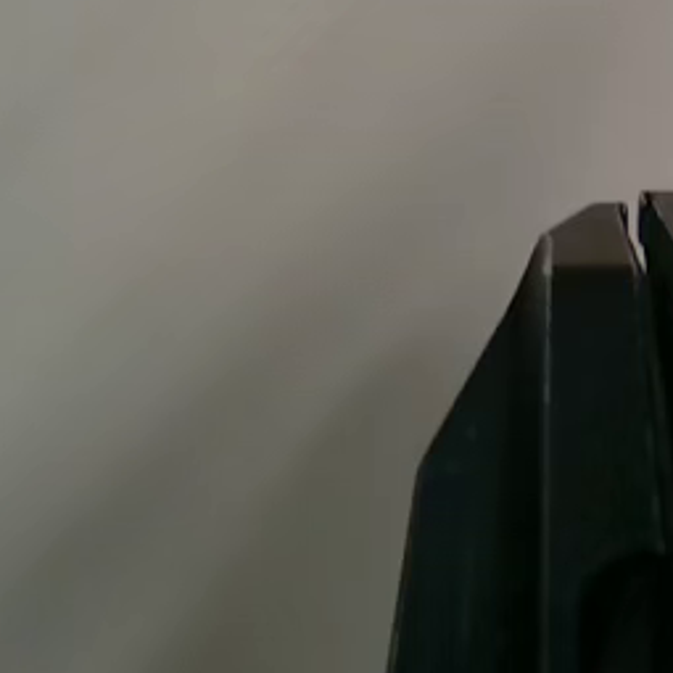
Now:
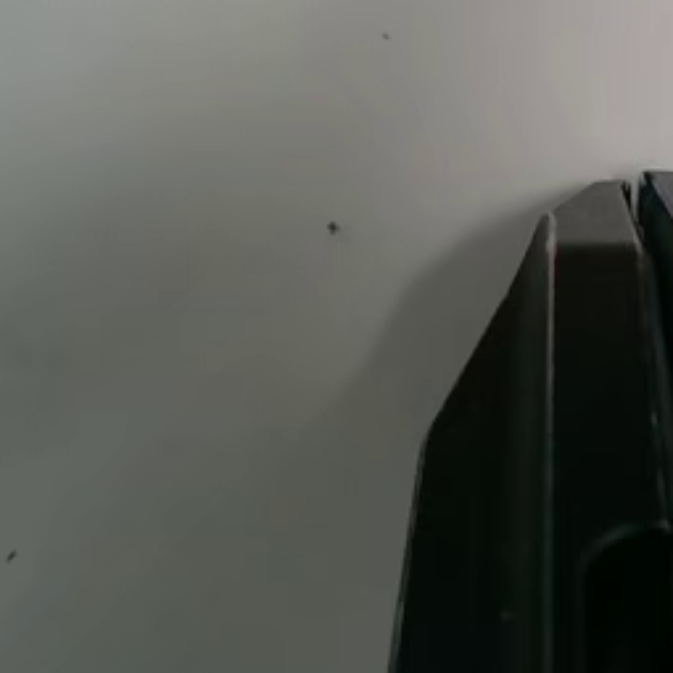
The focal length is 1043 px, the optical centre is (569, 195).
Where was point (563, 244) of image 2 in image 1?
on the gripper
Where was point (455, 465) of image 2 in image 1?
on the gripper
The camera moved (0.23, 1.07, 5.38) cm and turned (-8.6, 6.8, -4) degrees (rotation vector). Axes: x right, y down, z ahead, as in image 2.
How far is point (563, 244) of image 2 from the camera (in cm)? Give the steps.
Match in image 1: it moves with the camera, so can't triangulate
Depth: about 7.5 cm
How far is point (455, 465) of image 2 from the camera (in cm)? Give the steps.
Match in image 1: it moves with the camera, so can't triangulate
Depth: about 6.4 cm
